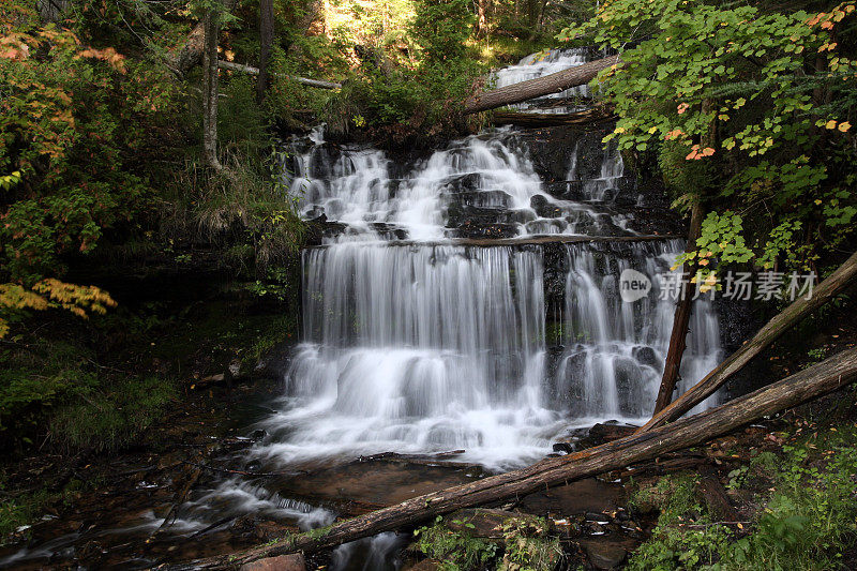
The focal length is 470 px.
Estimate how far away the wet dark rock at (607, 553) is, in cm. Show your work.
Endpoints: (580, 546), (628, 550)
True size: about 34.8 cm
Size in pixels = sqrt((628 - 580)^2 + (550 - 546)^2) = 48 px
Depth = focal length * true size / size in pixels = 470 * 34.8 / 48 = 340.7 cm
